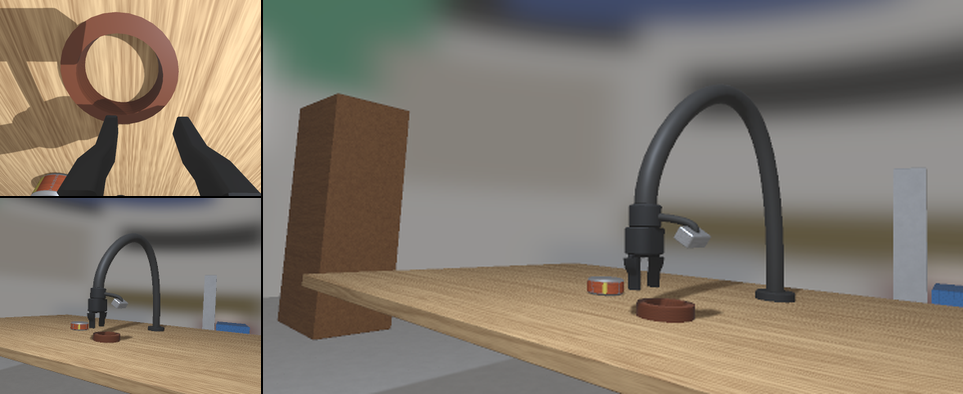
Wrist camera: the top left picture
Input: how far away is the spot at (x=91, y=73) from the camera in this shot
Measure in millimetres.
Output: approx. 136 mm
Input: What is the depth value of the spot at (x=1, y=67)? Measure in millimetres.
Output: approx. 135 mm
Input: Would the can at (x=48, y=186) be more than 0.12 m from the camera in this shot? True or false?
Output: true
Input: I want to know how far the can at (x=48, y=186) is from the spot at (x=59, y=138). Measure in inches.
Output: approx. 3.9 in
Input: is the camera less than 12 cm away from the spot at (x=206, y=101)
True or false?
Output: false
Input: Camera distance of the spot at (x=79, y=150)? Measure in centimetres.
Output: approx. 20.3 cm
